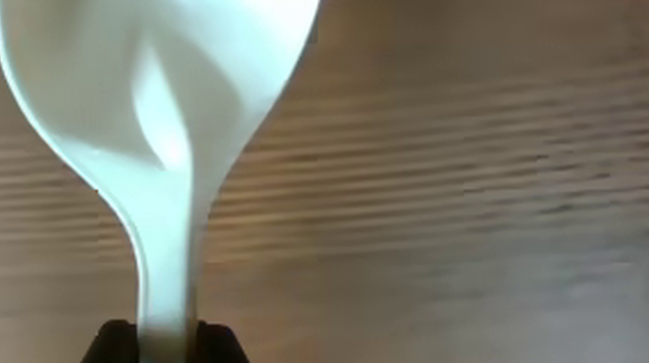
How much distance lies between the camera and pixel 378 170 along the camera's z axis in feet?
0.431

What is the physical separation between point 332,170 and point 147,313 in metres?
0.046

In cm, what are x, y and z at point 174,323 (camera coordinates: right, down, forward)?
(-1.9, 1.8, 9.5)

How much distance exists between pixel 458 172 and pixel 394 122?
0.014 metres

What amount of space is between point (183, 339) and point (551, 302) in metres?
0.074

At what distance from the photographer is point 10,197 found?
0.411ft

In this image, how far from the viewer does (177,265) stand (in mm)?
96

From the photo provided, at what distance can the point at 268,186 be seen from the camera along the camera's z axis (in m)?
0.130

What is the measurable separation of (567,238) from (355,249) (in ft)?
0.117

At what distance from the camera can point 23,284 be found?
0.431 ft

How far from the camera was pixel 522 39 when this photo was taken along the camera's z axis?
12.7 centimetres

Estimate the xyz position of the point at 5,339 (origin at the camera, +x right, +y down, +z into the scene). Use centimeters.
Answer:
(-6.0, 3.0, 13.5)

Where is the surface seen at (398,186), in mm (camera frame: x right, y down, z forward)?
(12, 0, 133)

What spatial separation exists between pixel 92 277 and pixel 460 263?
0.065 meters

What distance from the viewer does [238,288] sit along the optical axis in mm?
136

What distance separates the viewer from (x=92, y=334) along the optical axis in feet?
0.448

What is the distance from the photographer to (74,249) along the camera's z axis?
0.130m
